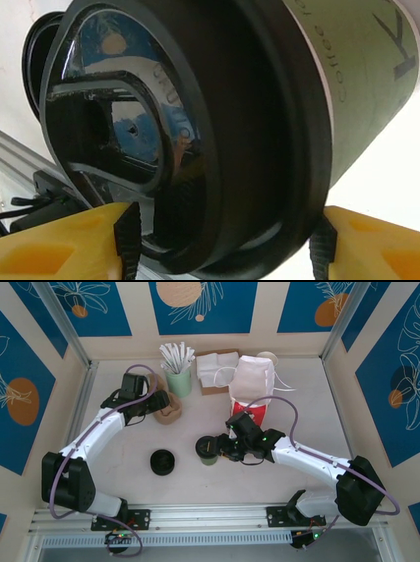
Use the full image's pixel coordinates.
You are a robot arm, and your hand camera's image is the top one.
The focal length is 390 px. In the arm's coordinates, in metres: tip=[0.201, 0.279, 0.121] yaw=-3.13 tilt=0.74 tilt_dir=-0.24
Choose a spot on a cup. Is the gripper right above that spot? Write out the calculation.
Cup: at (340, 75)
Spot straight below the gripper: (225, 222)
Error right in the picture ≈ 0.015 m
Error up in the picture ≈ 0.036 m
Picture right, in the arm's axes = (cos(yaw), sin(yaw)) = (cos(-3.13), sin(-3.13)) = (-1.000, -0.012)
Picture up, in the arm's axes = (-sin(yaw), cos(yaw)) = (0.012, -1.000)
Move = error right × picture right + error up × picture up = 0.015 × (-1.000, -0.012) + 0.036 × (0.012, -1.000) = (-0.015, -0.036) m
Target = tip + move = (0.201, 0.279) + (-0.015, -0.036) = (0.186, 0.243) m
Distance to move = √((-0.015)² + (-0.036)²) = 0.039 m
Lined up (within 0.02 m)? 0.039 ≥ 0.02, so no
